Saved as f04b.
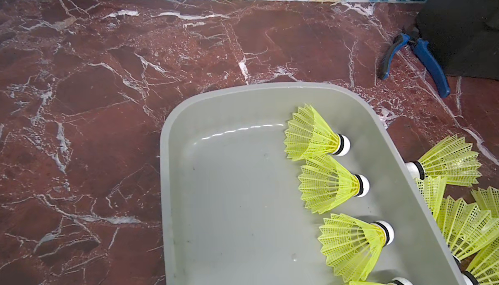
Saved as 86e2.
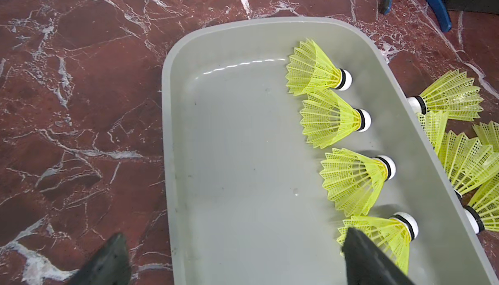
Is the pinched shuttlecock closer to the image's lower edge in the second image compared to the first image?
no

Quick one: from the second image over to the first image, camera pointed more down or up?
up

